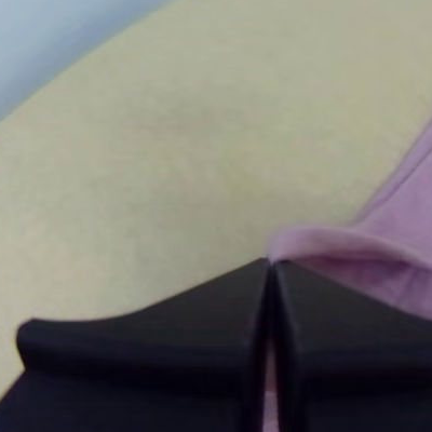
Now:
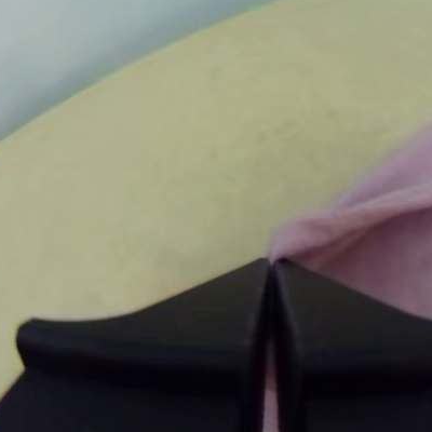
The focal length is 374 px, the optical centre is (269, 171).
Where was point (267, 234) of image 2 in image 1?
[62, 283]
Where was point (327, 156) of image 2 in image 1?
[91, 218]
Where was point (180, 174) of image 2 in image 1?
[6, 249]
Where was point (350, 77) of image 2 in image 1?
[106, 146]
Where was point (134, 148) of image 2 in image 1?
out of view
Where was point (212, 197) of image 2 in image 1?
[27, 262]
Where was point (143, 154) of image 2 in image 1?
out of view
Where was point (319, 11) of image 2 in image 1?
[88, 82]
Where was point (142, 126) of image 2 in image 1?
out of view
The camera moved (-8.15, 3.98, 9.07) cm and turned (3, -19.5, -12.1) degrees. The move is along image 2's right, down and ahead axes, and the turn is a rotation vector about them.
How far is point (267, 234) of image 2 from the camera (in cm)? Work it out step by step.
Same point in image 1: (62, 283)
Lens distortion: too large to triangulate
Estimated depth ≈ 18.4 cm
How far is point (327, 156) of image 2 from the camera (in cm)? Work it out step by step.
Same point in image 1: (91, 218)
Lens distortion: too large to triangulate
Estimated depth ≈ 20.5 cm
